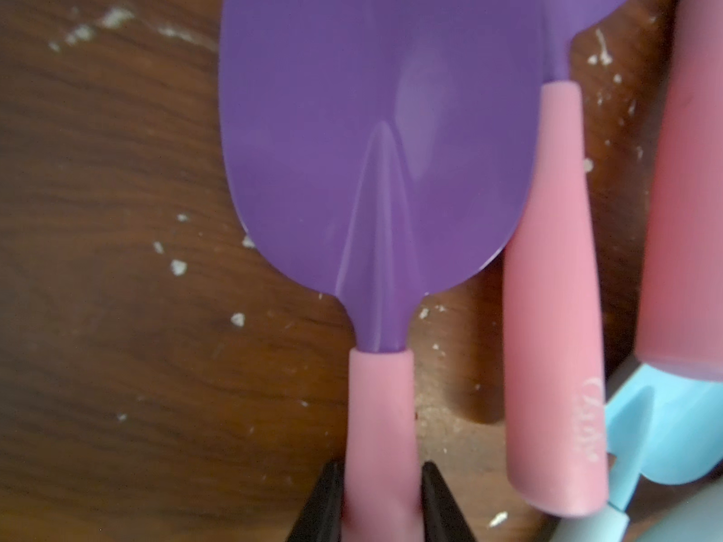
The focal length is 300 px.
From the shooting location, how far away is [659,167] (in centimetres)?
8.7

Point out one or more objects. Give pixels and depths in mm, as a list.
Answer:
- purple shovel (375, 165): 80 mm

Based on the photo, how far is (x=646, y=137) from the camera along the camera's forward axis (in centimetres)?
9.8

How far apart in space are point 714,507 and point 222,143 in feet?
0.761

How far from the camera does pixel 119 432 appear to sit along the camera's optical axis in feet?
0.261

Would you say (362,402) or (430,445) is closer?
(362,402)

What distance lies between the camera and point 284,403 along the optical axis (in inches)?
3.42

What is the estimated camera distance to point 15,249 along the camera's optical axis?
71mm

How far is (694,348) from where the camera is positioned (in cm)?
7.2

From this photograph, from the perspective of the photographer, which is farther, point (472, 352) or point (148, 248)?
point (472, 352)

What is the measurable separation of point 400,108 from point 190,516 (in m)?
0.120

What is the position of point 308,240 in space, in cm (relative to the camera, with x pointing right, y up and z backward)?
(-1.4, 0.7, -8.0)

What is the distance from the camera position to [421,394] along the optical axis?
95mm

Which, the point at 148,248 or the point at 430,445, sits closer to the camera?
the point at 148,248

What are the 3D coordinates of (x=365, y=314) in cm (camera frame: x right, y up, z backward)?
(0.1, -1.1, -8.0)

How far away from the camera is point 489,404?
10.2cm

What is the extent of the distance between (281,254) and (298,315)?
17 millimetres
